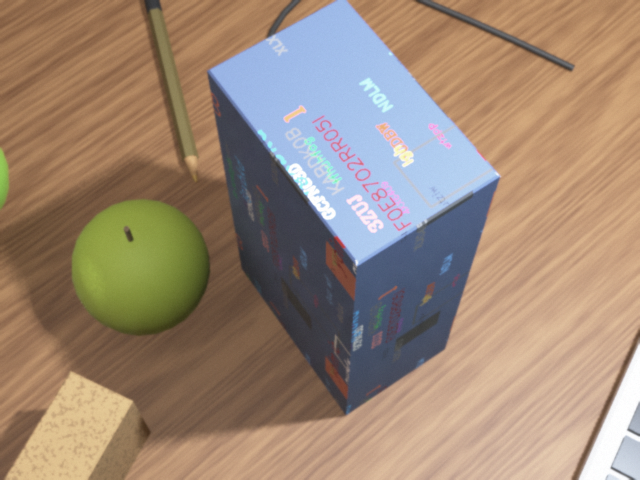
what depth is the pencil at (172, 86) at
Tell me briefly. Answer: 521 millimetres from the camera.
distance the pencil at (172, 86) and the box at (349, 199)
Tell me briefly. Answer: approx 233 millimetres
Along the camera's depth axis, how much farther is pixel (235, 44) than pixel (138, 253)? Tell me briefly. Answer: Looks like 118 millimetres.
What's the depth to pixel (121, 152)? Tell me briefly. Answer: Close to 513 millimetres.
I need to know which of pixel (584, 131) and pixel (237, 78) is farther from the camera. Tell me briefly. Answer: Pixel (584, 131) is the farther one.
Give me the depth of the box at (349, 199). Tell me briefly. Answer: Maybe 315 millimetres.
Pixel (146, 366) and pixel (337, 17): which one is nearer to the camera? Tell me briefly. Answer: Pixel (337, 17) sits closer.
Pixel (584, 131) is how far from pixel (235, 44)? Tell me briefly. Answer: Straight line: 191 millimetres.
